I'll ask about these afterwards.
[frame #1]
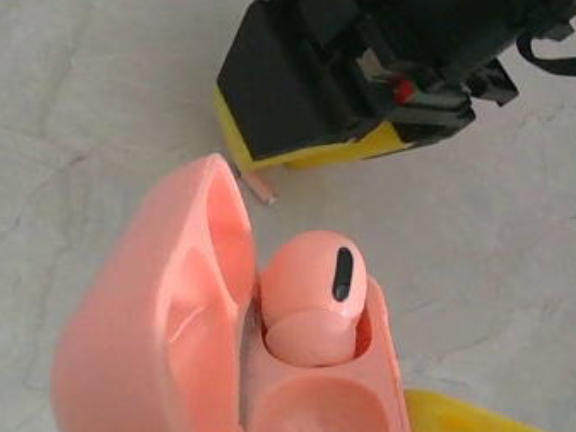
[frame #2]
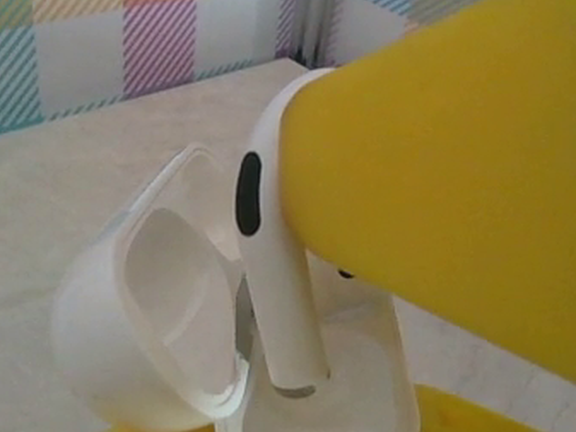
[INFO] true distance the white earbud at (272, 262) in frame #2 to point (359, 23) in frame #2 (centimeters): 75.0
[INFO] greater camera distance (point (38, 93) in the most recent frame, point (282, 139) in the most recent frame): point (38, 93) in the most recent frame
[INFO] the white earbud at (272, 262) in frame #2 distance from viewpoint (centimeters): 6.4
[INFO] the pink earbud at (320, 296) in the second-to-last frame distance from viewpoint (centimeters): 8.9
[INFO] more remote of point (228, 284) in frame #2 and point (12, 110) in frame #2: point (12, 110) in frame #2
